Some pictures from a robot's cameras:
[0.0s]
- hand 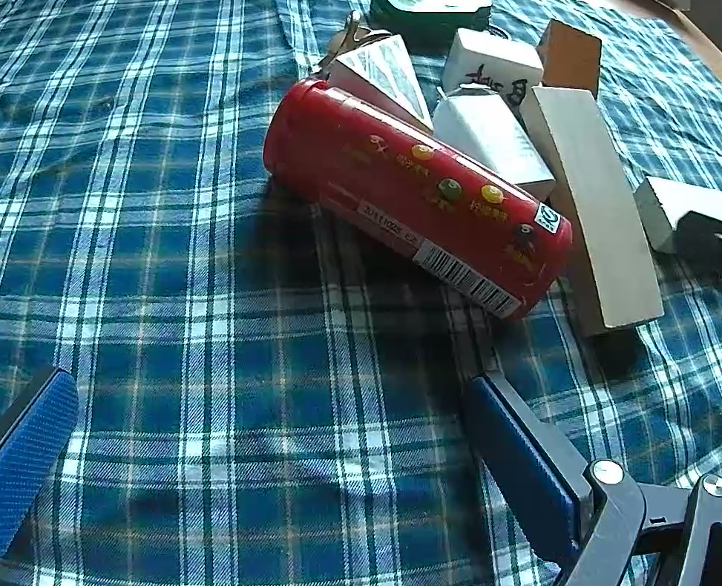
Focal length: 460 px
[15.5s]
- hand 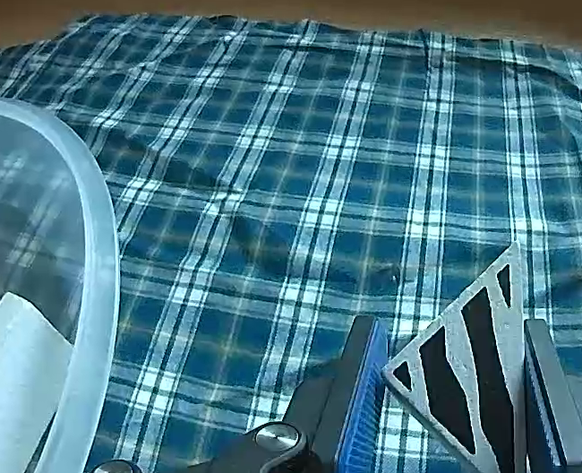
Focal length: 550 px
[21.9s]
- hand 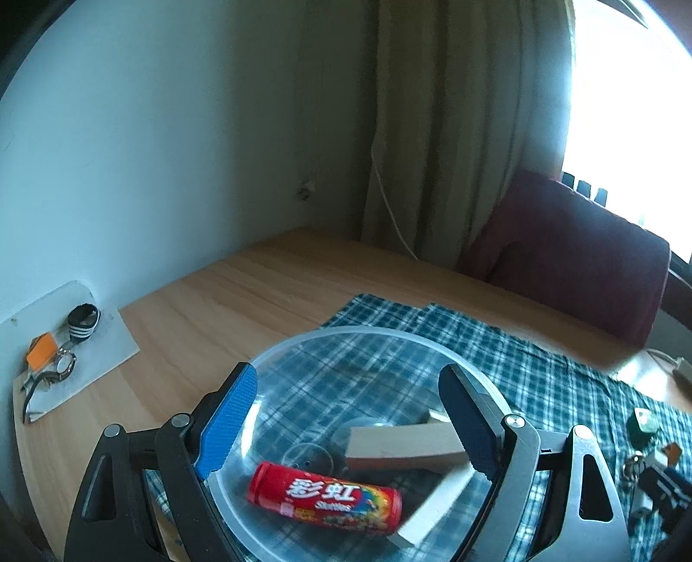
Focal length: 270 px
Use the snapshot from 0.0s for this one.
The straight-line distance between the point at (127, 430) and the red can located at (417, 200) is 9.3 cm.
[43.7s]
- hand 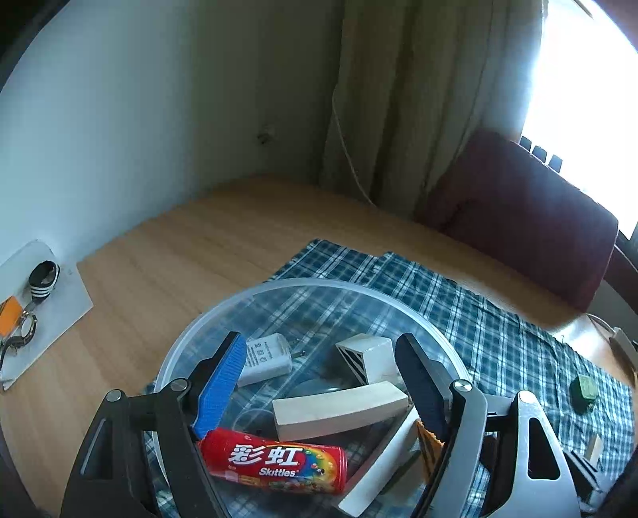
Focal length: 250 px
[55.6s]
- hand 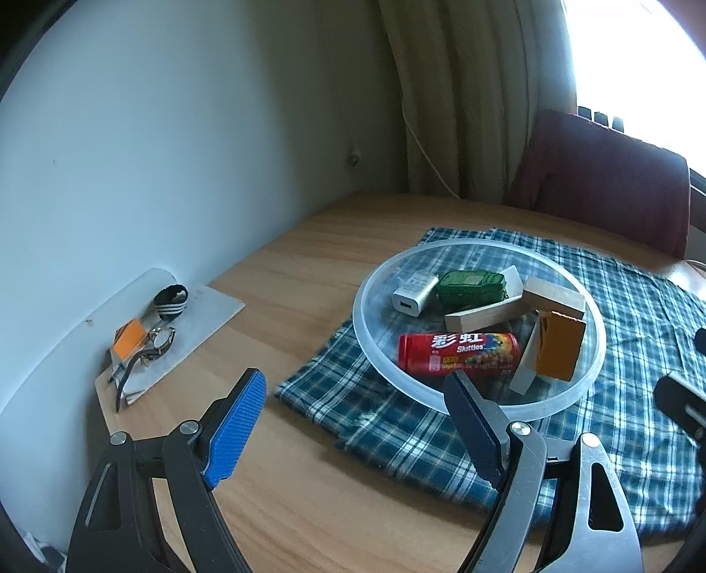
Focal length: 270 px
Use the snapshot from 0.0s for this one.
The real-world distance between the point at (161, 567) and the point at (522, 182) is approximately 14.3 cm.
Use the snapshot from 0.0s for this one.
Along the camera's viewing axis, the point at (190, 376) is 10.9 cm out.
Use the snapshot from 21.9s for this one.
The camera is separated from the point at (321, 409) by 19.8 cm.
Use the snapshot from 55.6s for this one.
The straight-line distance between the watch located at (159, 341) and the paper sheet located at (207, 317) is 10.3 cm.
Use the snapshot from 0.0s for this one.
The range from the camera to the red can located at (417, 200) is 11.5 cm.
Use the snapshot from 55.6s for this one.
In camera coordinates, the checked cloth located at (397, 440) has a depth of 21.1 cm.
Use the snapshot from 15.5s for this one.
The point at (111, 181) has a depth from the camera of 21.8 cm.
